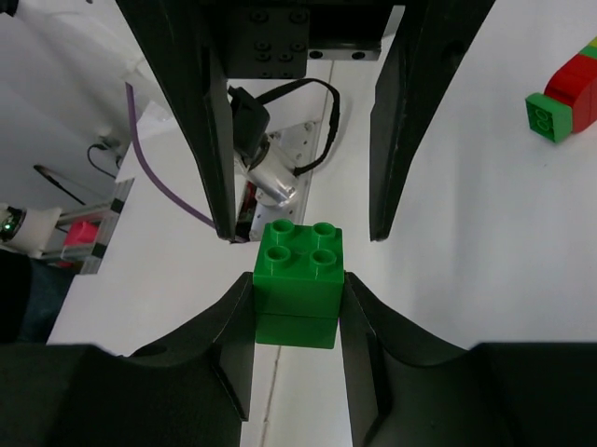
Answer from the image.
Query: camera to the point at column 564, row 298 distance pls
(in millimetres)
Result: 308 millimetres
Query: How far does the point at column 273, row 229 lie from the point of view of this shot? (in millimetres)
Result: 140 millimetres
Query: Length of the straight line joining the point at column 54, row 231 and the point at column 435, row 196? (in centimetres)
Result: 100.0 centimetres
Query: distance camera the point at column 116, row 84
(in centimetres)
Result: 104.3 centimetres
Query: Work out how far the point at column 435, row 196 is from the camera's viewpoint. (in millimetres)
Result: 415 millimetres
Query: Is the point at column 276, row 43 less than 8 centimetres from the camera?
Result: no
